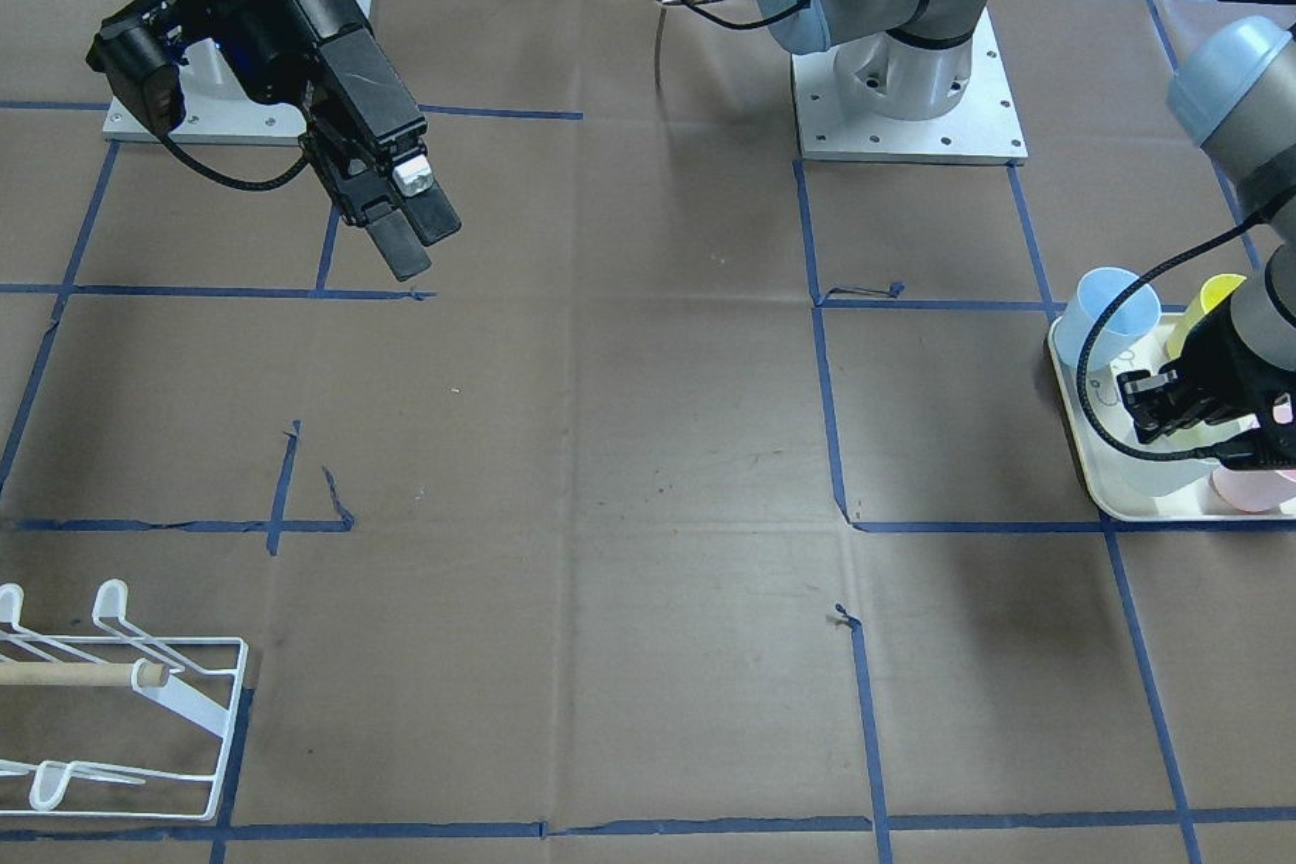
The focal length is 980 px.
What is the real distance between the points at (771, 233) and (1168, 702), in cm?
55.9
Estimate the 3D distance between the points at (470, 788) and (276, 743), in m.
0.154
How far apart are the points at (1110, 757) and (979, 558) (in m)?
0.181
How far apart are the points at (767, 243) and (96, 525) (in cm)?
67.4
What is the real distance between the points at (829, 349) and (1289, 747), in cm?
49.7
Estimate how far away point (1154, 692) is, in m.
0.806
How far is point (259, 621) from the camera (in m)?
0.800
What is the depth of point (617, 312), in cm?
96.3
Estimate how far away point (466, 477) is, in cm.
86.9
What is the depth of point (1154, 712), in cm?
79.8
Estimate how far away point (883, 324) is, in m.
0.980
